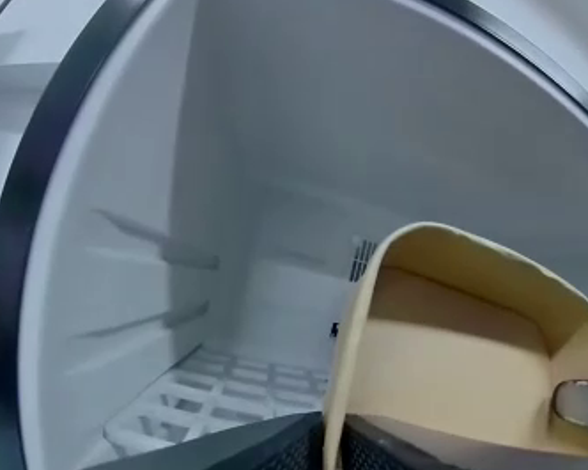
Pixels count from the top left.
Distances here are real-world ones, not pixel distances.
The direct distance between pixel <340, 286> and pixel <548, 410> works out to 21.1 centimeters.
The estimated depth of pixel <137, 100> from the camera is 8.6 centimeters.
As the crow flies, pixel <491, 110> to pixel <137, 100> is 15.5 centimeters.
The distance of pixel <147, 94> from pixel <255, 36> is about 5.5 centimeters.
